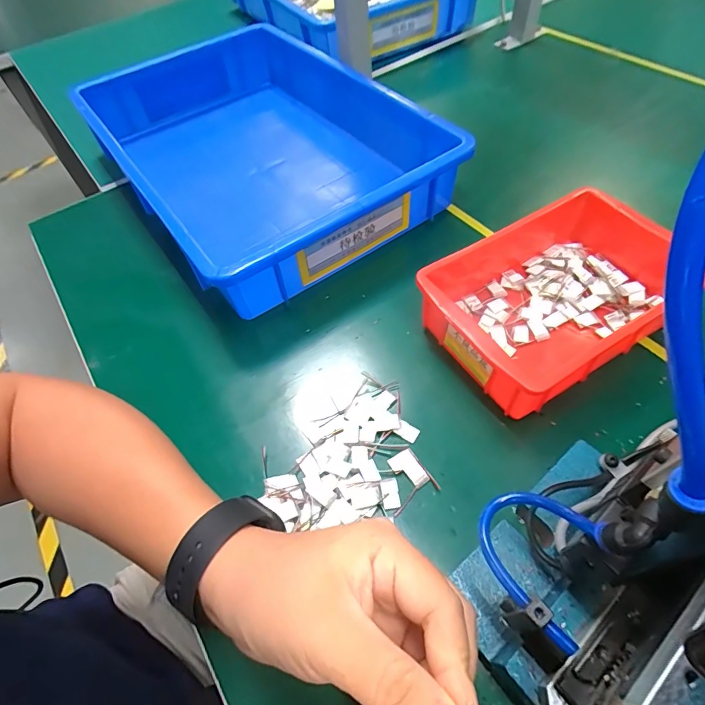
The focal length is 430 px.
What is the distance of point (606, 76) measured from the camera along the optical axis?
0.613 meters

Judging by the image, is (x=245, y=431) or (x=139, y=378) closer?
(x=245, y=431)

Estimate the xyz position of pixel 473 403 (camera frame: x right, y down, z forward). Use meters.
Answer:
(0.096, 0.041, 0.342)

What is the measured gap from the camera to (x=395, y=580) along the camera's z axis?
0.620 feet

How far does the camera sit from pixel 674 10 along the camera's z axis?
862 millimetres

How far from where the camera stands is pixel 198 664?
43.1 cm

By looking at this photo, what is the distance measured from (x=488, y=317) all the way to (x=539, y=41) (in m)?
0.585

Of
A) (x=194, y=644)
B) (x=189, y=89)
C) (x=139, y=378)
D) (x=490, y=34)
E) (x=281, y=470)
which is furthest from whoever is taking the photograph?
(x=490, y=34)

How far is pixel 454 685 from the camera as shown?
0.164m

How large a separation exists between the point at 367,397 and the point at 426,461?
2.69 inches

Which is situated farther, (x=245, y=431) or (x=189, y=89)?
(x=189, y=89)

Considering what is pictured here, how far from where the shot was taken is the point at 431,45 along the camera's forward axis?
0.697 metres

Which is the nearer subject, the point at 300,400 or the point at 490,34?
the point at 300,400

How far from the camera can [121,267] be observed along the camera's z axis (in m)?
0.438

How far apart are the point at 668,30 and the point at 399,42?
2.088 feet

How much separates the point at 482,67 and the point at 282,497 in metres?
0.727

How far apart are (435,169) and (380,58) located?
0.364 meters

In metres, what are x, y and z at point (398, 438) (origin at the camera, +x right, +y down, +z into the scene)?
(0.035, 0.065, 0.325)

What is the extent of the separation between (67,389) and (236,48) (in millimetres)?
548

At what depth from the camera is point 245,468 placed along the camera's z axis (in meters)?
0.318

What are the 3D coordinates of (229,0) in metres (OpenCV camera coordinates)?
(-0.245, -0.701, 0.854)

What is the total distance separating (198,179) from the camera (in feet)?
1.824

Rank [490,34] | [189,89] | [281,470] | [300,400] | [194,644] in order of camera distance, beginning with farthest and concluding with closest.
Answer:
[490,34], [189,89], [194,644], [300,400], [281,470]
